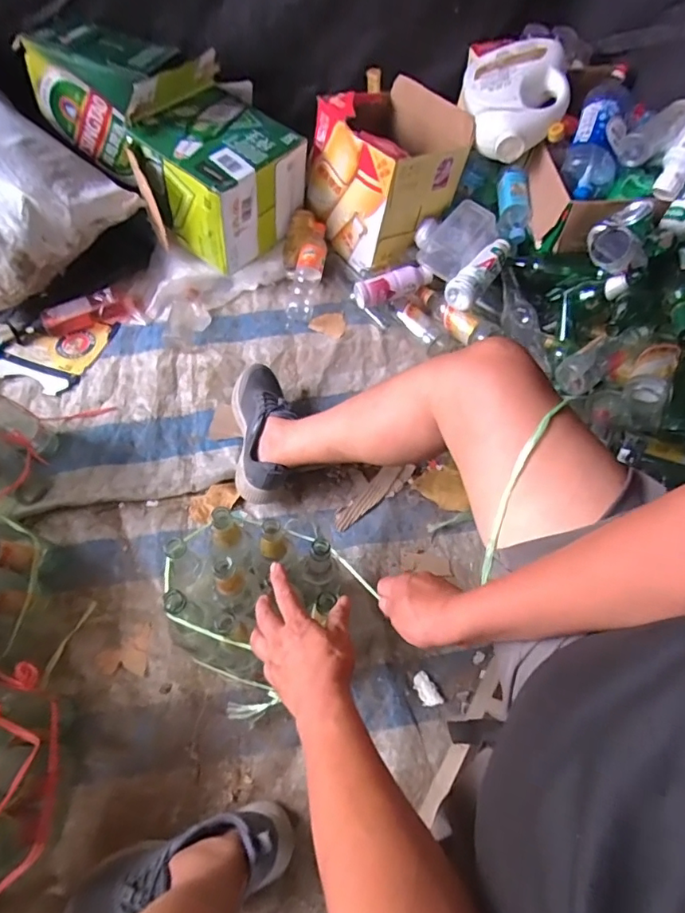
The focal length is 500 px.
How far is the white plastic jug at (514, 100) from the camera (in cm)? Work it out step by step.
Opposite edges: (513, 41), (513, 163)
Real span ≈ 26.0 cm
Span in pixels = 163 − 41 = 122 px
Depth = focal length × real span / span in pixels = 500 × 26.0 / 122 = 106.6 cm
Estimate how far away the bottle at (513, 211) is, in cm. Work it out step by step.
Opposite edges: (512, 166), (514, 246)
Real span ≈ 17.3 cm
Span in pixels = √((514 − 512)² + (246 − 166)²) = 80 px
Depth = focal length × real span / span in pixels = 500 × 17.3 / 80 = 108.1 cm
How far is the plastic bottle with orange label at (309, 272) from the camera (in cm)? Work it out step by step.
Opposite edges: (318, 221), (295, 324)
Real span ≈ 24.5 cm
Span in pixels = √((318 − 295)² + (324 − 221)²) = 106 px
Depth = focal length × real span / span in pixels = 500 × 24.5 / 106 = 115.6 cm
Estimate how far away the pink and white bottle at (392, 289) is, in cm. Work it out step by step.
Opposite edges: (354, 299), (430, 271)
Real span ≈ 17.8 cm
Span in pixels = √((430 − 354)² + (299 − 271)²) = 81 px
Depth = focal length × real span / span in pixels = 500 × 17.8 / 81 = 109.9 cm
